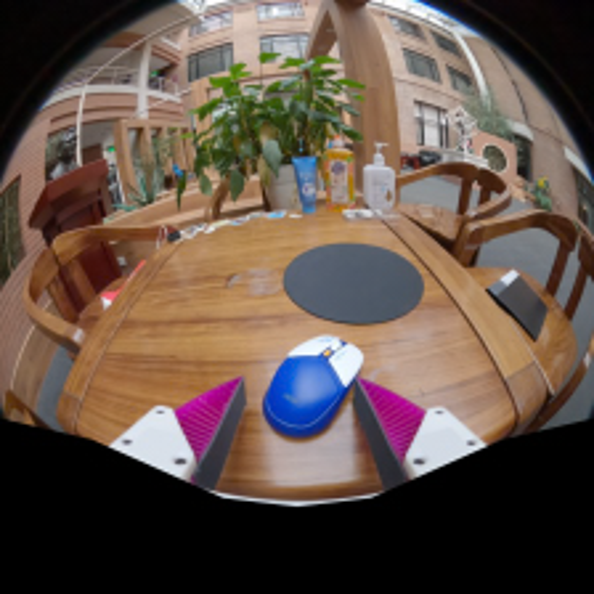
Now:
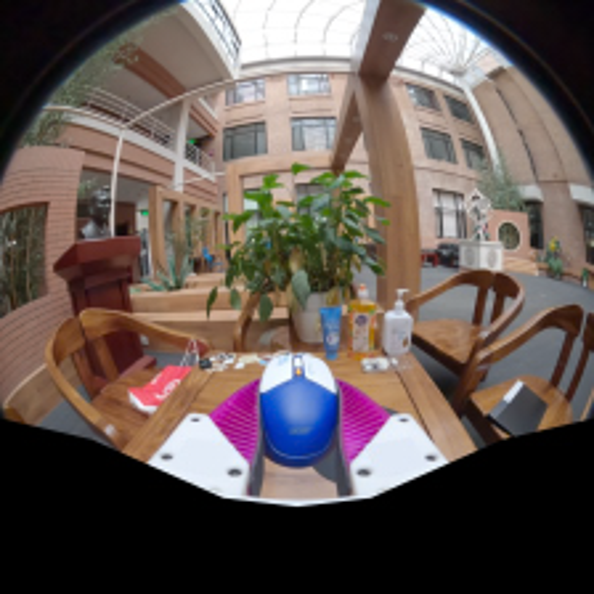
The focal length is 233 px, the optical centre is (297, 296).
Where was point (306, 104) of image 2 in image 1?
[277, 25]
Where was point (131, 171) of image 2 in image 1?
[94, 115]
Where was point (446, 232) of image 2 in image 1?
[428, 141]
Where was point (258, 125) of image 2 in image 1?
[224, 47]
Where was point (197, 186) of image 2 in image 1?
[162, 110]
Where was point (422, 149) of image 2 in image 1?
[404, 65]
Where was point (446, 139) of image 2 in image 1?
[430, 62]
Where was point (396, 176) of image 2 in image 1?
[372, 72]
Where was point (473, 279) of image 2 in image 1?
[456, 171]
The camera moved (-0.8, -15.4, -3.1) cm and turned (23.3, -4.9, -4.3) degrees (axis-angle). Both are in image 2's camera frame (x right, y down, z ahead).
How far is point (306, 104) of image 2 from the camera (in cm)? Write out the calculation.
Same point in image 1: (277, 25)
Lens distortion: too large to triangulate
Depth by eye ≈ 565.4 cm
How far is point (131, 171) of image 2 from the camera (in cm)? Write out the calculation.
Same point in image 1: (94, 115)
Lens distortion: too large to triangulate
Depth by eye ≈ 384.3 cm
